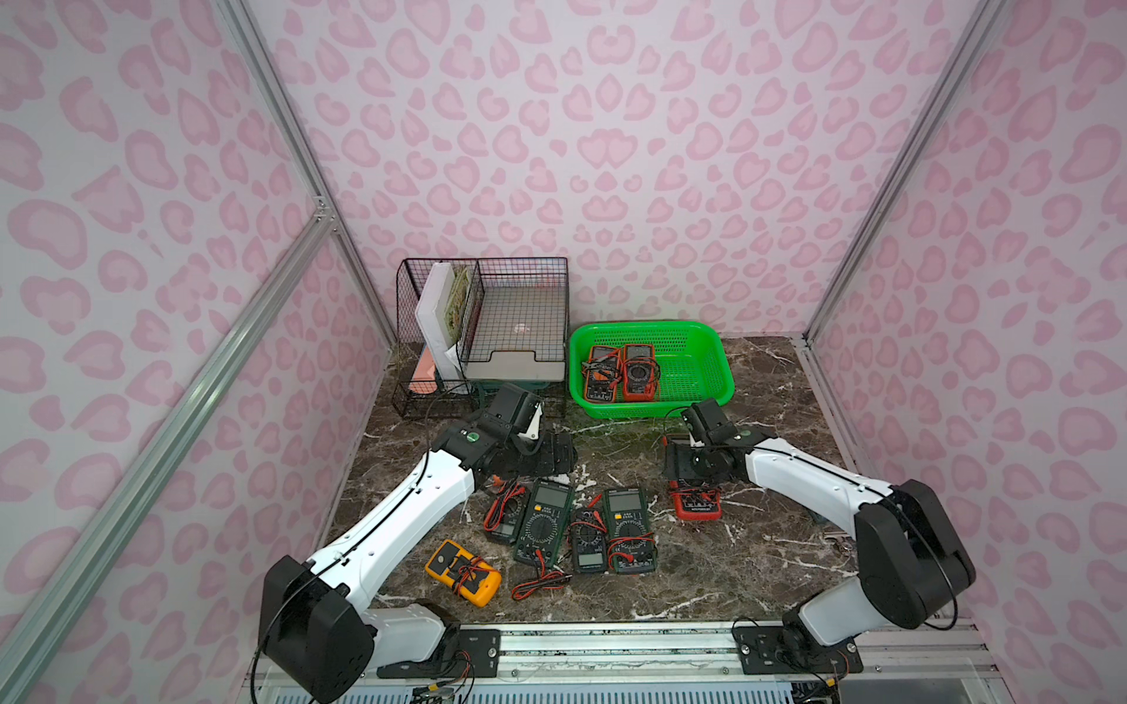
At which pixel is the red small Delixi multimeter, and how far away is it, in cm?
(638, 361), 109.6 cm
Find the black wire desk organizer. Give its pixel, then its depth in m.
(458, 322), 1.000 m
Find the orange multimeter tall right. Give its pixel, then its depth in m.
(603, 366), 1.098 m
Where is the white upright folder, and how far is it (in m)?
(442, 310), 0.965 m
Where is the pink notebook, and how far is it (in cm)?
(425, 381), 104.8 cm
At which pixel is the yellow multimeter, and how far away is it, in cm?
(473, 579), 78.7 cm
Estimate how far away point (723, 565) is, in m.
0.843
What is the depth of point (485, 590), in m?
0.782
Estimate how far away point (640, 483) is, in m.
0.956
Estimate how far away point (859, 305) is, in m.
1.077
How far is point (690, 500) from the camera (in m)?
0.849
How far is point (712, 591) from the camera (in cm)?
81.3
